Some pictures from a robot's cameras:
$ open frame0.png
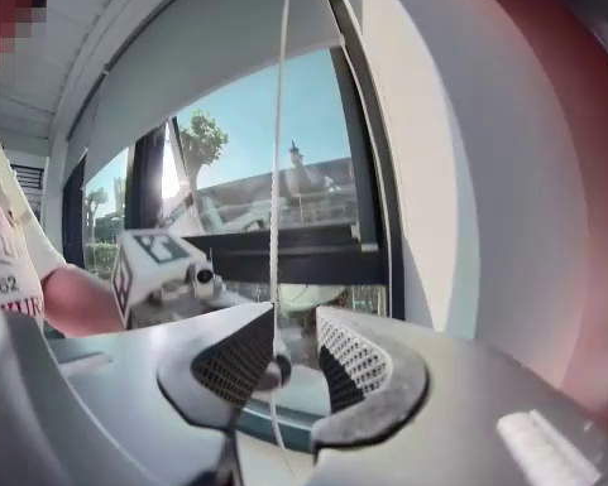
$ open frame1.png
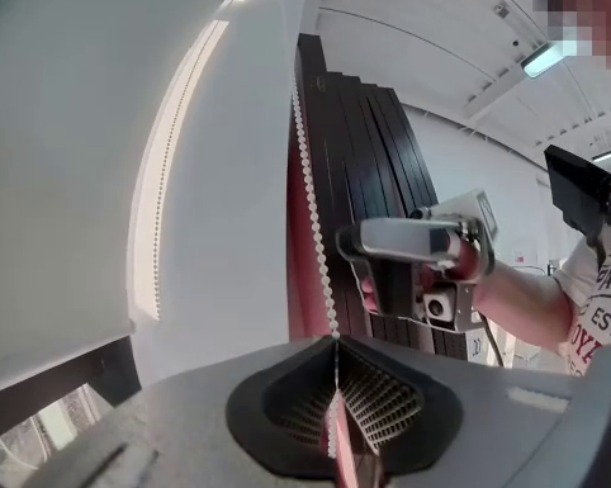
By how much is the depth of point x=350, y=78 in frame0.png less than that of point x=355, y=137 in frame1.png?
158 millimetres.
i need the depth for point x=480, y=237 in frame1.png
132 millimetres.
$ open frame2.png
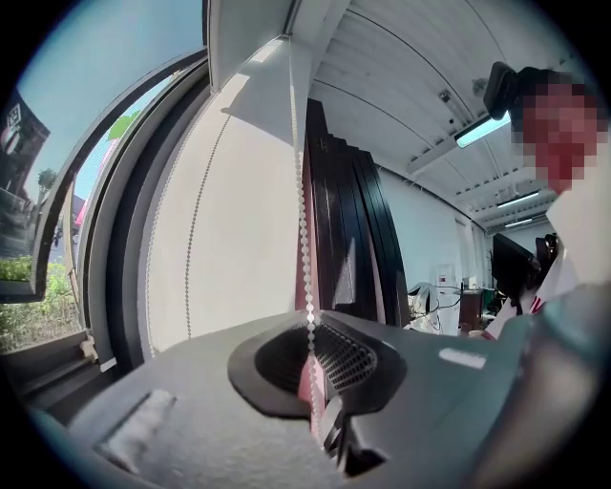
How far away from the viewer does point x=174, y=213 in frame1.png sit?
264 millimetres.
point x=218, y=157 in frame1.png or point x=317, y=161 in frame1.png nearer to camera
Point x=218, y=157 in frame1.png.
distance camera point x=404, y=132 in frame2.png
1327 millimetres.
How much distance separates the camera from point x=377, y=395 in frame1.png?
68 millimetres.
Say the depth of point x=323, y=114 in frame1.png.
355 millimetres.
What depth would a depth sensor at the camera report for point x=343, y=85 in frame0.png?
331 millimetres.
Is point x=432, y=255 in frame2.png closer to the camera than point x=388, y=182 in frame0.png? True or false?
False.
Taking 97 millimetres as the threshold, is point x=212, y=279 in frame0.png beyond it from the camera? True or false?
True.
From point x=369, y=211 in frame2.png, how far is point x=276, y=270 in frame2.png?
413 millimetres.
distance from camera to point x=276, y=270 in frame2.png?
216 millimetres.
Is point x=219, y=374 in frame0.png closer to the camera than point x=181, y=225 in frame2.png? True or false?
True.
